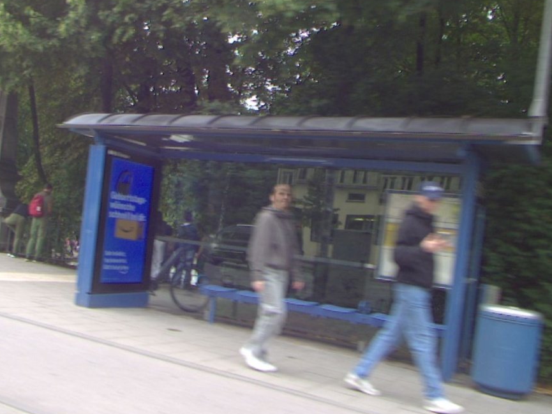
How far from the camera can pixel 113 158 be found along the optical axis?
8.34 meters

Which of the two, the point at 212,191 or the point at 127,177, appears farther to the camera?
the point at 212,191

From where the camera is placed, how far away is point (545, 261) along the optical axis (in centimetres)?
746

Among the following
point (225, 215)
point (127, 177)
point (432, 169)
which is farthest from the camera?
point (225, 215)

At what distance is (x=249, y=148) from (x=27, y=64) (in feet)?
17.8

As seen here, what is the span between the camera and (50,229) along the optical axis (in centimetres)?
1395

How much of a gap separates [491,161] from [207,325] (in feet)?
12.9

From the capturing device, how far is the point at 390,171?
338 inches

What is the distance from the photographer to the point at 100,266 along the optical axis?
26.9 feet

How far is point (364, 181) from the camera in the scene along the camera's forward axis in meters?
8.67

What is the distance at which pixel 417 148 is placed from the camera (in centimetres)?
749

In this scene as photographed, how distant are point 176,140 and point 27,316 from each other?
140 inches

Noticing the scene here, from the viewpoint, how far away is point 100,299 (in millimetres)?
8258

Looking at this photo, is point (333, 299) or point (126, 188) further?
point (126, 188)

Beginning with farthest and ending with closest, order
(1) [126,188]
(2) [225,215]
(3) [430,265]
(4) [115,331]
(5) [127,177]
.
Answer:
(1) [126,188] > (2) [225,215] > (5) [127,177] > (4) [115,331] > (3) [430,265]

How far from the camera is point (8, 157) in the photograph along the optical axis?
1523cm

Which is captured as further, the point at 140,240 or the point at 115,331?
the point at 140,240

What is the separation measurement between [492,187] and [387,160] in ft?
4.32

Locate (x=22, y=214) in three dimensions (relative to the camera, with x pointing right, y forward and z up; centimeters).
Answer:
(-582, 1393, -14)

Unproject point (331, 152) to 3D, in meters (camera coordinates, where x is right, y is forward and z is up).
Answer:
(0.68, 8.20, 0.67)

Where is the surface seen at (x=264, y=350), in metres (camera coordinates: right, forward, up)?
(-0.12, 5.81, -1.28)

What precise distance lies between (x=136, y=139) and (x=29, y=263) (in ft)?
19.6

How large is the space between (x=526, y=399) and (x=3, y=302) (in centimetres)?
585
